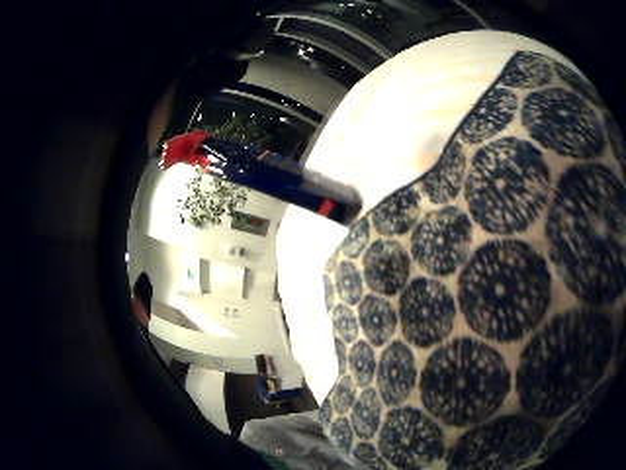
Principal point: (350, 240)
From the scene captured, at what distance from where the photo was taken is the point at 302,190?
0.12 m

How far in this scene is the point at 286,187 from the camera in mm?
119
